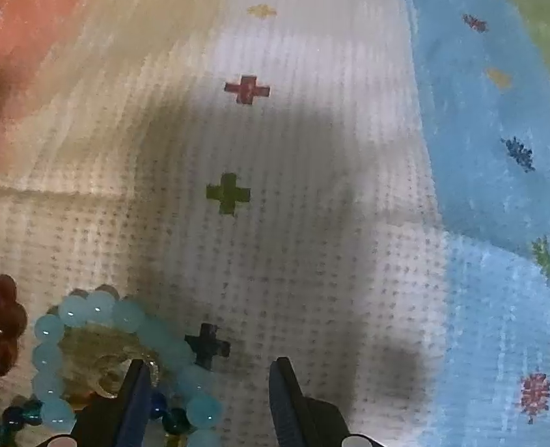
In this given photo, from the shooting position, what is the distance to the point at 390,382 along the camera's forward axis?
124 millimetres

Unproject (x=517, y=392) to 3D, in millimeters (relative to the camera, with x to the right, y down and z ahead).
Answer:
(100, 62, 129)

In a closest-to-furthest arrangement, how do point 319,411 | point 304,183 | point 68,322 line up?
1. point 319,411
2. point 68,322
3. point 304,183

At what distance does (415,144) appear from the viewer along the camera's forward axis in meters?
0.17

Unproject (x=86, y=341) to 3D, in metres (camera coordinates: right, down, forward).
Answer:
(-0.065, 0.040, 0.124)

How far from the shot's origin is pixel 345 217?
148 mm

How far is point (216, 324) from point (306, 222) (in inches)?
1.92

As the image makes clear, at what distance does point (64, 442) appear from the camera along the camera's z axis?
6.3 cm

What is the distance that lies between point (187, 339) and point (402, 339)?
0.07 m

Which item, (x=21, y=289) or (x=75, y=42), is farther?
(x=75, y=42)

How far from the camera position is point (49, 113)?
162 mm

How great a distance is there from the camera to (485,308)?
13.9cm

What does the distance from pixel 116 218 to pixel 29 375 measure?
0.07 meters

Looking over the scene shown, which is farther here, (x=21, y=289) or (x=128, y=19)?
(x=128, y=19)

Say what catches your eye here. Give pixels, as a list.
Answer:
- light blue bracelet (62, 365)

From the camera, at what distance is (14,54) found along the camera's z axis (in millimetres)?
177

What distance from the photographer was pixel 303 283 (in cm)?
13.8

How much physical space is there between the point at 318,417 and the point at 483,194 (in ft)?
0.42
